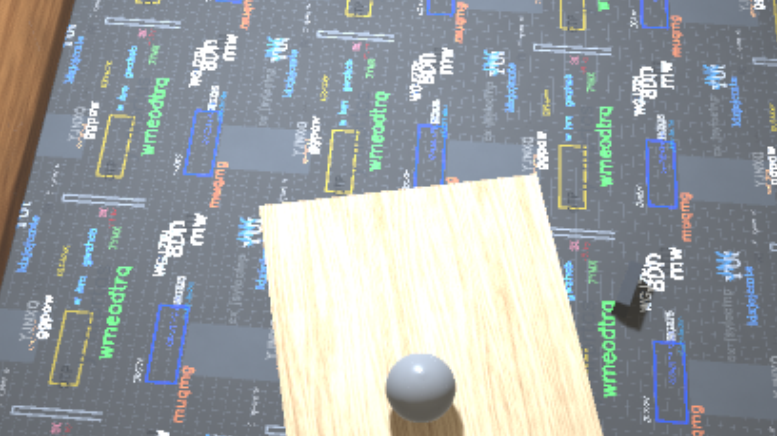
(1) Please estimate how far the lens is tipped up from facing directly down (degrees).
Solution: around 33 degrees
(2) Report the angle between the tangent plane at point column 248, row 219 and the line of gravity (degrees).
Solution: around 90 degrees
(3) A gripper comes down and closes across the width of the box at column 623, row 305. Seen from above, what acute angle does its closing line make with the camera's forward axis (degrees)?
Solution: around 68 degrees
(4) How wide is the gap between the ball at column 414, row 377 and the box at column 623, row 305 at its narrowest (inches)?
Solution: around 7.3 in
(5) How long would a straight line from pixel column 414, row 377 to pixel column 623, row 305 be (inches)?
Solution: around 9.4 in
